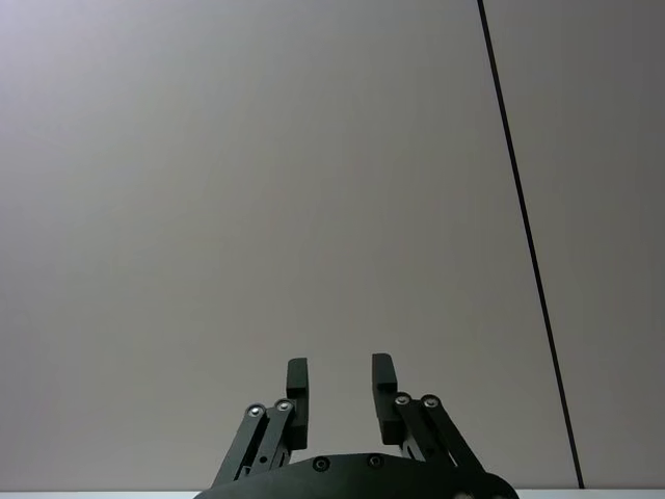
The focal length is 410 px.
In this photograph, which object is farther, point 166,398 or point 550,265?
point 166,398

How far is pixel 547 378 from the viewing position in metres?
0.391

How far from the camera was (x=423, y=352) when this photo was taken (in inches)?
16.70

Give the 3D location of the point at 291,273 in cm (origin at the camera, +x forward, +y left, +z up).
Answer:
(45.1, 4.2, -2.6)

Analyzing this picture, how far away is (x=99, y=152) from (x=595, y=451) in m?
0.629

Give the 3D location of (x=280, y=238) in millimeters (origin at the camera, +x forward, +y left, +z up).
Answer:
(446, 54, 12)

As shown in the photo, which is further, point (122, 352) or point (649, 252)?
point (122, 352)

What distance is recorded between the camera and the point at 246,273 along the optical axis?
468mm

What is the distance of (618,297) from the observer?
35.6 cm

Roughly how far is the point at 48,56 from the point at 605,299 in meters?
0.651

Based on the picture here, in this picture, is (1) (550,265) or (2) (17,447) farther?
(2) (17,447)

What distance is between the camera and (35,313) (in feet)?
1.925

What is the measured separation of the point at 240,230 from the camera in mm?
458

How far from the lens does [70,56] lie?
1.551ft

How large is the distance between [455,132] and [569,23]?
0.383 feet

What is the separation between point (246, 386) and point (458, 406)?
0.250 metres

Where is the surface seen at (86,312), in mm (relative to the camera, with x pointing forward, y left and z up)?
(555, 332, -85)

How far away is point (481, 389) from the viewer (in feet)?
1.356

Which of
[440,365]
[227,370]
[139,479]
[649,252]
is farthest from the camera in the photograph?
[139,479]

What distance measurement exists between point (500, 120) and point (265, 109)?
22.6 centimetres

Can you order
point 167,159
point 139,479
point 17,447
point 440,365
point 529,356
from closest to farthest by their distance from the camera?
point 529,356 < point 440,365 < point 167,159 < point 139,479 < point 17,447

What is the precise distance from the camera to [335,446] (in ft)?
1.589

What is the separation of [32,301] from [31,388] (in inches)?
5.97
